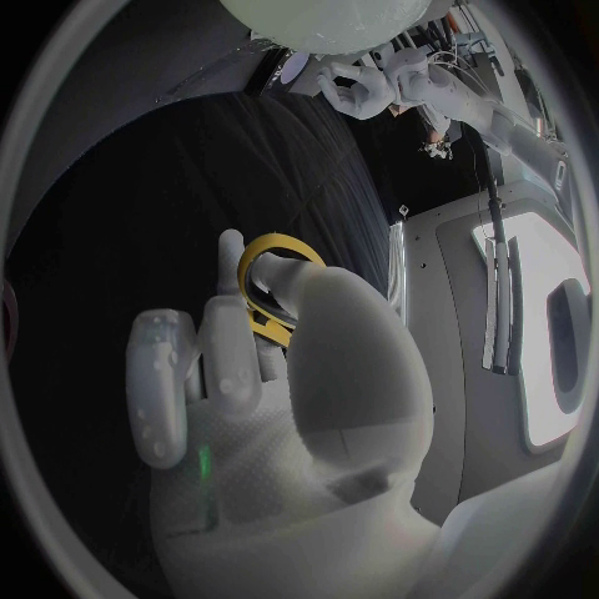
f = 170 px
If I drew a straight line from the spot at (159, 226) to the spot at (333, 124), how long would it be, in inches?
71.6 inches
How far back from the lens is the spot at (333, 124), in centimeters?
136.0 centimeters
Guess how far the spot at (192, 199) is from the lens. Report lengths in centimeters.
41.5 centimeters
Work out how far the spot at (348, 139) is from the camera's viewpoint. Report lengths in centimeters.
162.4 centimeters
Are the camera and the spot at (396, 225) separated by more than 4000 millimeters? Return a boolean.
False
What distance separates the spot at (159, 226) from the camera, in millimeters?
345 millimeters
